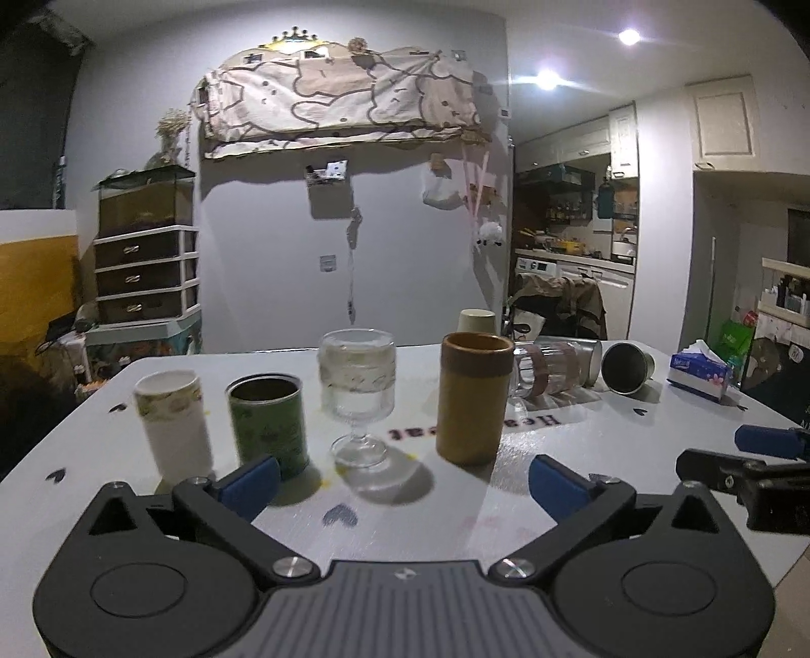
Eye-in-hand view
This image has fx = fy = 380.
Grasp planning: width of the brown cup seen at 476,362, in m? 0.065 m
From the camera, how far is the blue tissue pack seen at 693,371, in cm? 51.9 cm
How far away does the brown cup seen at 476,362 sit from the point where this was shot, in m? 0.329 m
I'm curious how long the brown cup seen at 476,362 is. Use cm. 13.3 cm
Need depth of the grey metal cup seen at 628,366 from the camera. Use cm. 52.9 cm
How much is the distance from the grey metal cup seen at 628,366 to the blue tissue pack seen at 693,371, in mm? 147 mm
